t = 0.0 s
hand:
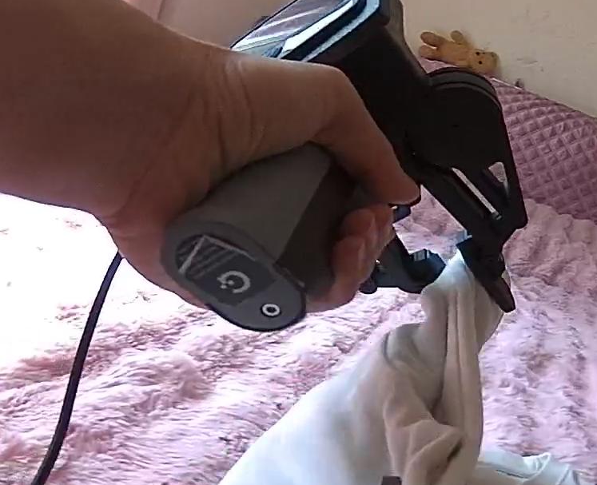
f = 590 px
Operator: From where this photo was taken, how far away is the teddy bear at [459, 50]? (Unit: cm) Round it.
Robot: About 217 centimetres
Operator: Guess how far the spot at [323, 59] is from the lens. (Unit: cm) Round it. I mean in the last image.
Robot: About 21 centimetres
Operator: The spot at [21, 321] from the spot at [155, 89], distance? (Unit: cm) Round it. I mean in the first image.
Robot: About 35 centimetres
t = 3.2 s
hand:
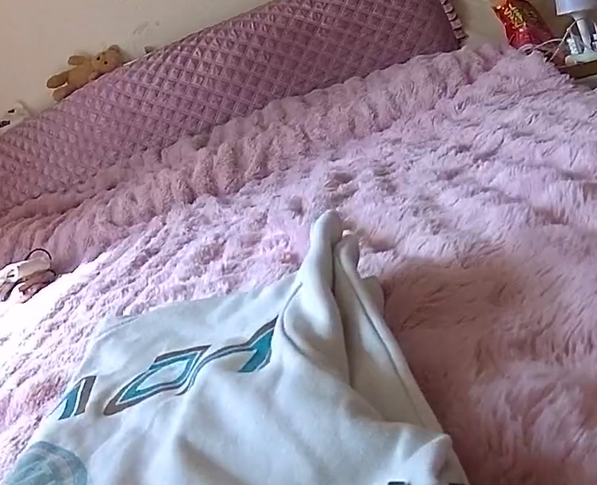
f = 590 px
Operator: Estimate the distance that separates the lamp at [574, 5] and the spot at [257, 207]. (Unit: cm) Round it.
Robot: About 92 centimetres
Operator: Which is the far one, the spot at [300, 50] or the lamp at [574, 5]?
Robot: The spot at [300, 50]
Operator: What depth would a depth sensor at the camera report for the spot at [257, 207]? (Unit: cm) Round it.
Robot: About 111 centimetres
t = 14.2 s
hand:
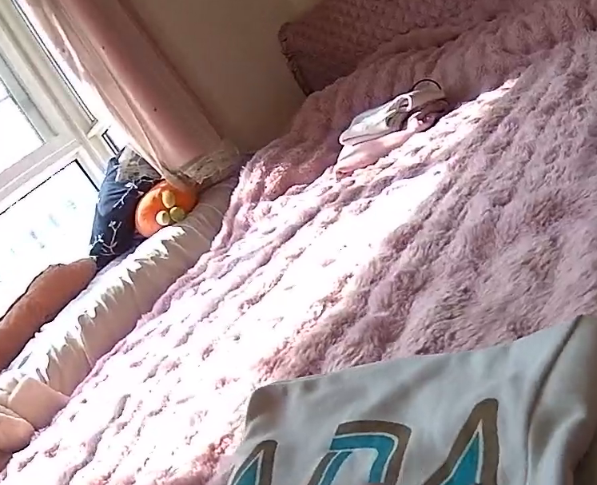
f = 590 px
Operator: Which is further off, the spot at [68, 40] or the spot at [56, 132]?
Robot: The spot at [56, 132]
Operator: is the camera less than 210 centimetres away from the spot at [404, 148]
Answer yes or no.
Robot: Yes
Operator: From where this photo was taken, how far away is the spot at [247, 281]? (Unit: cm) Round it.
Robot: About 101 centimetres
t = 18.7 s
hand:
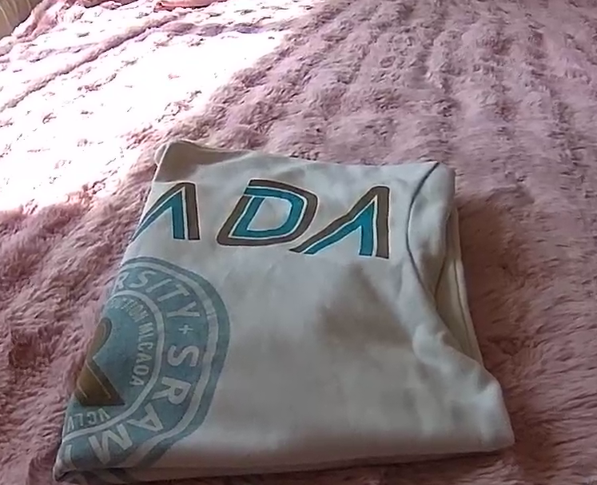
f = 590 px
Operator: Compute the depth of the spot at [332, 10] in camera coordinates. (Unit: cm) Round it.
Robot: About 117 centimetres
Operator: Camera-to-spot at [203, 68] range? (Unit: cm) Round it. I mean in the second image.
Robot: About 200 centimetres
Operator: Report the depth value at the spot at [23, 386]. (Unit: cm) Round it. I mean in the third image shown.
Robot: About 120 centimetres
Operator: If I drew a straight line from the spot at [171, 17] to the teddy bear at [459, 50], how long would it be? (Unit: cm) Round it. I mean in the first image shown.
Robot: About 106 centimetres
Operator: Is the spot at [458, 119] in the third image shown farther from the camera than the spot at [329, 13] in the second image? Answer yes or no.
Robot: No
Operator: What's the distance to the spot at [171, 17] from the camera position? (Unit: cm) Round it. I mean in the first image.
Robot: About 185 centimetres
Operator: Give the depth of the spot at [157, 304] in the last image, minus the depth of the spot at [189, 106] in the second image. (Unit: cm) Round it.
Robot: -163 centimetres
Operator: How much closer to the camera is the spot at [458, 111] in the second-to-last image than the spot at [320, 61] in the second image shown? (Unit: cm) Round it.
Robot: 63 centimetres
